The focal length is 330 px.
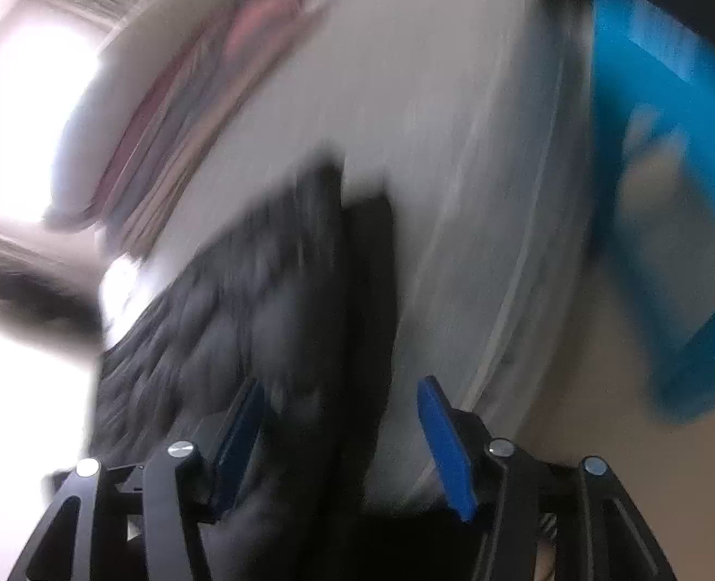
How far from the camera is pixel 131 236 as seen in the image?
792mm

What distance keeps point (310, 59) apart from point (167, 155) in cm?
42.7

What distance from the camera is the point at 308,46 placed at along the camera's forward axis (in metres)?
0.628

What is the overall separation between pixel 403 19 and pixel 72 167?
2.666ft

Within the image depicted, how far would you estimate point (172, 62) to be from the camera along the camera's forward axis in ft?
1.778

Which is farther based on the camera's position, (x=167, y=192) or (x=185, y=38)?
(x=167, y=192)

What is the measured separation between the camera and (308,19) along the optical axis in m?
0.584

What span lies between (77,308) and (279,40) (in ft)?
7.213

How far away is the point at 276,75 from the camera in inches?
25.71

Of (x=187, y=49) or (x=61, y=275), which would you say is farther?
(x=61, y=275)

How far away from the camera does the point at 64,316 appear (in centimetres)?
165.8

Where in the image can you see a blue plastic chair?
(676, 200)

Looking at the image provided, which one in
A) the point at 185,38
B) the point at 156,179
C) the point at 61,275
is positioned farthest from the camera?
the point at 61,275

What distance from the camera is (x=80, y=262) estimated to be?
1819mm

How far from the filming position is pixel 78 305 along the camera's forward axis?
1.707 meters

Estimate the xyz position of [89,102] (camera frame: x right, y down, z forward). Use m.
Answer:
(-0.623, -0.456, 0.496)

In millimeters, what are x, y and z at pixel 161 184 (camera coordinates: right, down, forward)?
(-515, -289, 742)

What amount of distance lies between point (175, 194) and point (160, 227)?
0.112 m
